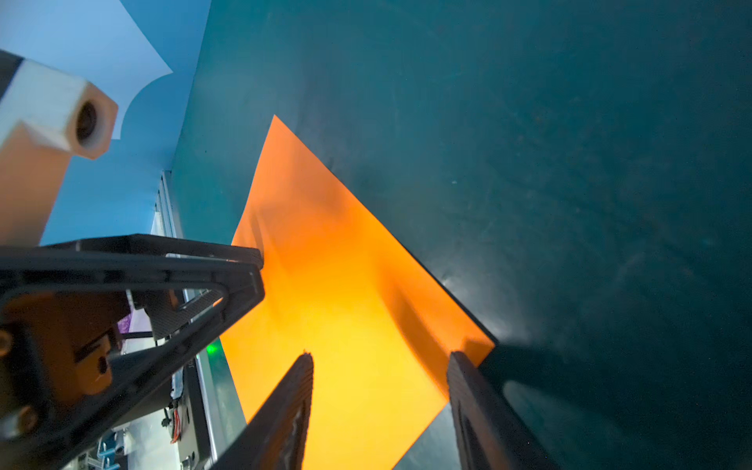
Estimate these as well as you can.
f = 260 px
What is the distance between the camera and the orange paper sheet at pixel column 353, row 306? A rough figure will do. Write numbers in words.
One hundred thirty-three millimetres.
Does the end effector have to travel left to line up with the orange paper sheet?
Yes.
